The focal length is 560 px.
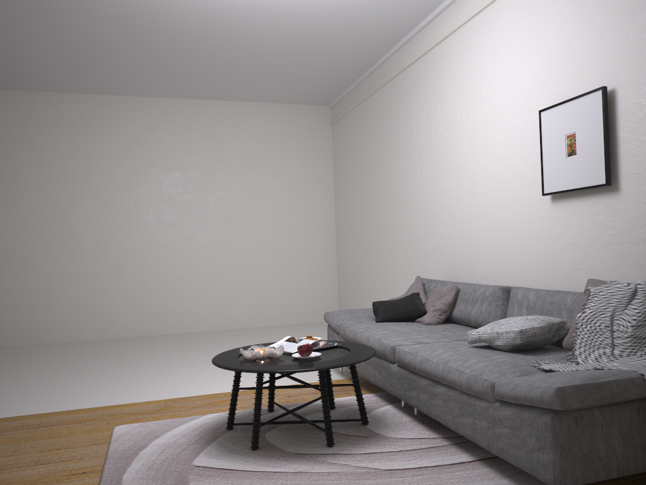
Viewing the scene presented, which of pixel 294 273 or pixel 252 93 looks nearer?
pixel 252 93

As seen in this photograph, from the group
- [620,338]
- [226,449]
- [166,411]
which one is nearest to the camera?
[620,338]

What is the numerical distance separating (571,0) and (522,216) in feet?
4.75

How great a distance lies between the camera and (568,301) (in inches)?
125

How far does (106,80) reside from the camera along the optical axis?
6803mm

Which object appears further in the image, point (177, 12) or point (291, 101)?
point (291, 101)

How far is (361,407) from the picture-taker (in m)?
3.24

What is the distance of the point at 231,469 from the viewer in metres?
2.65

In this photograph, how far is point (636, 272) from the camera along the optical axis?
3119mm

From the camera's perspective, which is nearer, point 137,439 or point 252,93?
point 137,439

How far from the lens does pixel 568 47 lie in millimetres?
3575

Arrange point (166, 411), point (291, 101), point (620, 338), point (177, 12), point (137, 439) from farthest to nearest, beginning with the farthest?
point (291, 101) → point (177, 12) → point (166, 411) → point (137, 439) → point (620, 338)

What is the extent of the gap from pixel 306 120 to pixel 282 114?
36 cm

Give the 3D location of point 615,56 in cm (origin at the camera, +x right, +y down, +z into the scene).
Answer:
(155, -107, 321)

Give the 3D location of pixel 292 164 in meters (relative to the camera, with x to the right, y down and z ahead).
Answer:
(-0.77, -1.15, 8.17)

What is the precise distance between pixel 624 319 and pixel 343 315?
2.57 m

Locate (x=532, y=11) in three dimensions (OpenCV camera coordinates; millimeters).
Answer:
(1305, -1616, 3895)

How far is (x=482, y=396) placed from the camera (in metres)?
2.52

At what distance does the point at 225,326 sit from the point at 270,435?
486 cm

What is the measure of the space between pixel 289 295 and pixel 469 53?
14.9 ft

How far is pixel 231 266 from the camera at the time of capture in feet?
25.8

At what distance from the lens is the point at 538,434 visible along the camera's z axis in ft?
7.07

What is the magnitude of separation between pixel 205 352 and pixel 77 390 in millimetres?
1662
